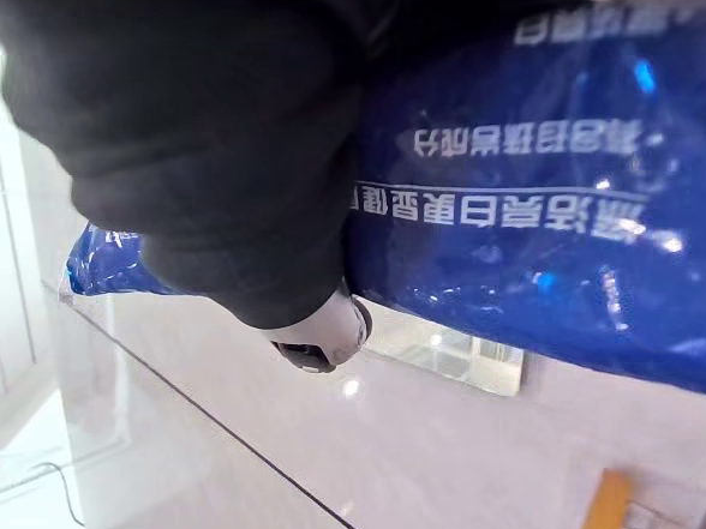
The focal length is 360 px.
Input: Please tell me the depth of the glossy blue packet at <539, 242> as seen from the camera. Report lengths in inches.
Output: The camera is 2.4 inches from the glossy blue packet at <539, 242>.
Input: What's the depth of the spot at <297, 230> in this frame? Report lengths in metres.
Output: Looks like 0.065 metres.
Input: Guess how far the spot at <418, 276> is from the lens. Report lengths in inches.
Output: Estimated at 3.0 inches.
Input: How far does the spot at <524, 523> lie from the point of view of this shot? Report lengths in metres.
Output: About 0.239 metres from the camera.
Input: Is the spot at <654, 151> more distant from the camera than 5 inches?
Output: No
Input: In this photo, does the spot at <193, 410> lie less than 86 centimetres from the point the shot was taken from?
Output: Yes
